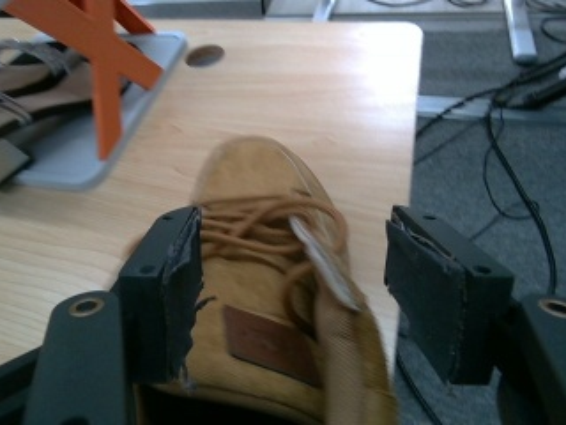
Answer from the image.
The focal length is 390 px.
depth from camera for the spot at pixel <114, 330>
~0.059 m

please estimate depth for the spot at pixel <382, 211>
~0.310 m

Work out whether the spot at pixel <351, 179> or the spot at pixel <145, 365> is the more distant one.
the spot at pixel <351, 179>

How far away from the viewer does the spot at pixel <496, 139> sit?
~1.210 m

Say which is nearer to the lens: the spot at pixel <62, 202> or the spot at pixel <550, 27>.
the spot at pixel <62, 202>

